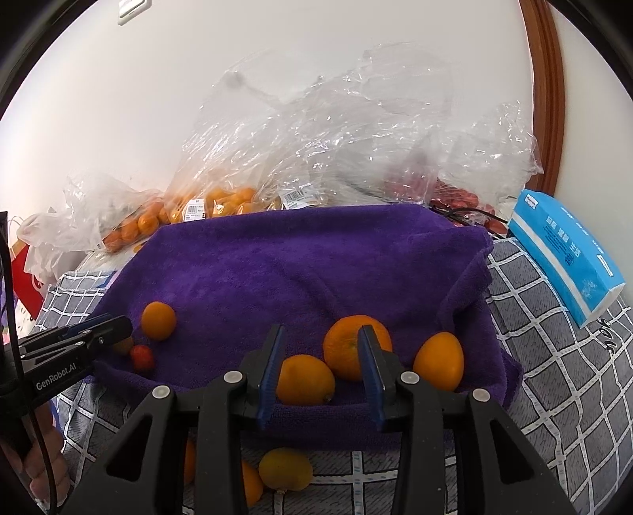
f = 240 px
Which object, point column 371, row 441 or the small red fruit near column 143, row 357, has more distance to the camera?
The small red fruit near column 143, row 357
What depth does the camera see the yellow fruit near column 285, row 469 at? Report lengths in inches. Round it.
3 inches
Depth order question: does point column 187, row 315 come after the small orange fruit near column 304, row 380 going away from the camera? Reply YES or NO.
YES
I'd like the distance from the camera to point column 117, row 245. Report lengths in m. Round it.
0.31 meters
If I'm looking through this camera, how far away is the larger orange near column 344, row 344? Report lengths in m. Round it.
0.13 meters
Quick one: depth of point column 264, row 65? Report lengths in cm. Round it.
27 centimeters
